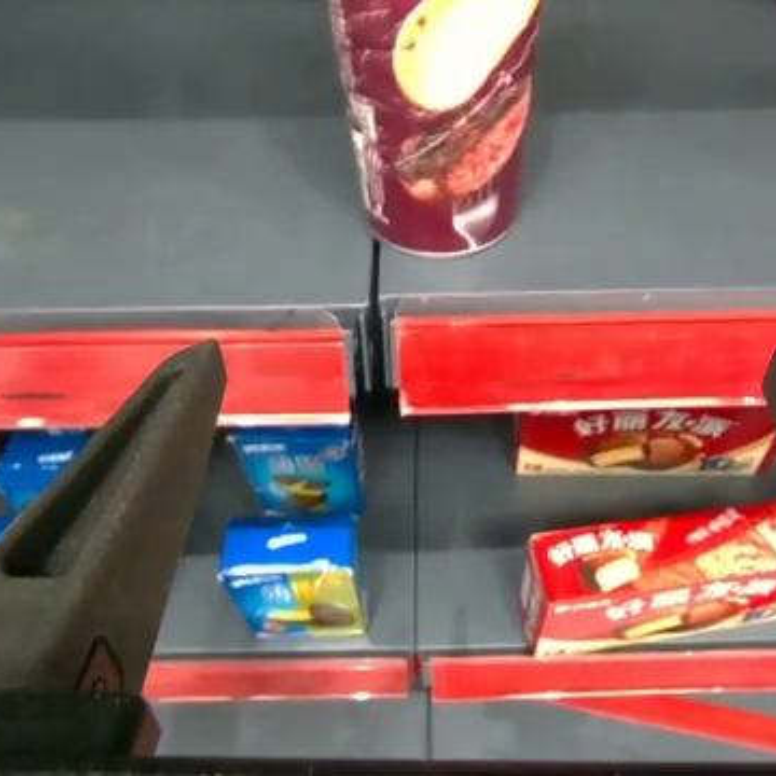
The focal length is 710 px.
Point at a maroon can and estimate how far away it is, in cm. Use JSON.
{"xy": [436, 54], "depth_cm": 22.6}
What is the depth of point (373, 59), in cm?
23.0
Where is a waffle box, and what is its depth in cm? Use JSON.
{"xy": [664, 578], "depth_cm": 51.5}
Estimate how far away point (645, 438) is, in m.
0.65
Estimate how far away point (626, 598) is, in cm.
51.7
